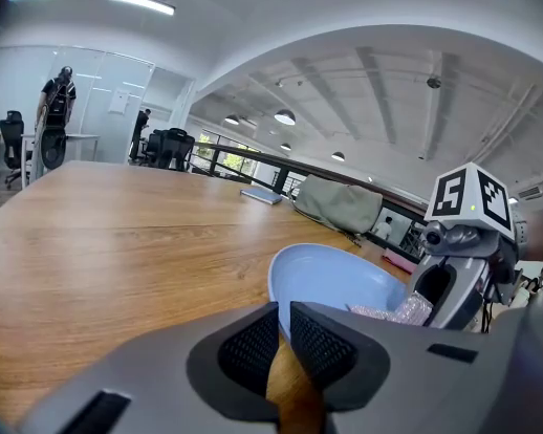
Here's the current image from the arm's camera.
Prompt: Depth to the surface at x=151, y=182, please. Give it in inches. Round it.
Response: 16 in

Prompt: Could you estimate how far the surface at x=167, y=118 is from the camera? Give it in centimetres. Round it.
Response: 380 cm

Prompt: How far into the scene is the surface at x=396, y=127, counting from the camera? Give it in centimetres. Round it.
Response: 316 cm

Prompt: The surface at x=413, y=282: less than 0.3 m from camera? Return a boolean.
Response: true

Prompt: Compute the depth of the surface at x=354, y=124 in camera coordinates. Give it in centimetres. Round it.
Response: 404 cm

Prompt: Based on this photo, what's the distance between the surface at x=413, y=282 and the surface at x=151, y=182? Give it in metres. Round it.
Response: 0.61 m

